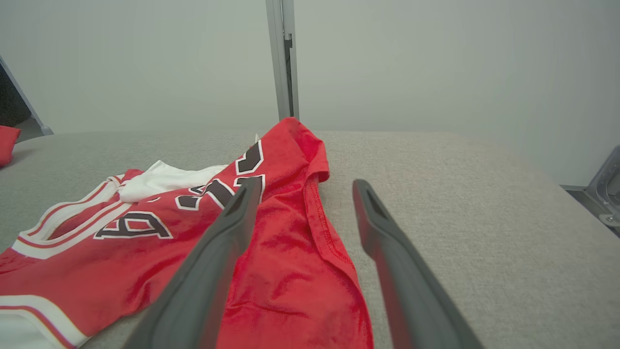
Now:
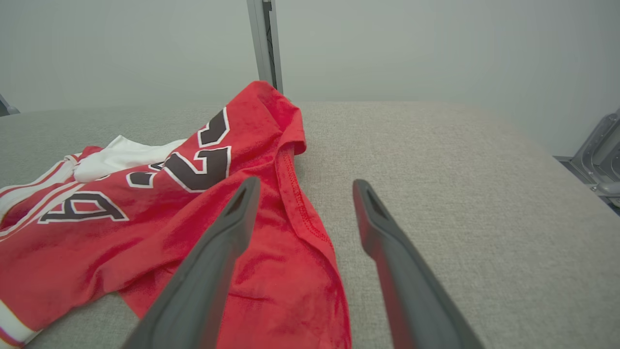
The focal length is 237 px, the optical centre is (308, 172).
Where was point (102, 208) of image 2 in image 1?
[152, 227]
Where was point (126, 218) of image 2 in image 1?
[171, 236]
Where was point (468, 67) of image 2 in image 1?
[477, 99]
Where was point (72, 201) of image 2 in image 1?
[126, 220]
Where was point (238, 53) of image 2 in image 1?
[260, 84]
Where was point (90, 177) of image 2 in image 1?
[134, 197]
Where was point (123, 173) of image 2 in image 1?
[171, 196]
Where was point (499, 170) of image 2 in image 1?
[509, 201]
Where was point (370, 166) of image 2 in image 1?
[386, 194]
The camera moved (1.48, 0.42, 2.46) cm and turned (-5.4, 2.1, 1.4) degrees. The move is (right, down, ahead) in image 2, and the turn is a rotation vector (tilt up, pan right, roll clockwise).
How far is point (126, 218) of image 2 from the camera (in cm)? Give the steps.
Same point in image 1: (171, 236)
Lens distortion: small
Corrected for the turn = (171, 236) rotated by (5.4, -2.1, -1.4) degrees = (164, 217)
Shift in x = 164 − 126 = 38 px
Pixels from centre = 164 − 308 = -144 px
Depth = (focal length × move right − pixels from centre × move ahead) ÷ shift = (237 × 1.48 − (-144) × 2.46) ÷ 38 = (350.76 − (-354.24)) ÷ 38 = 705 ÷ 38 = 18.6 cm
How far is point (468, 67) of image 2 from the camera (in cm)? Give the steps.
Same point in image 1: (477, 99)
Lens distortion: small
Corrected for the turn = (477, 99) rotated by (5.4, -2.1, -1.4) degrees = (468, 72)
Shift in y = 72 − 67 = 5 px, too small to triangulate
Estimated depth ≈ 61.4 cm
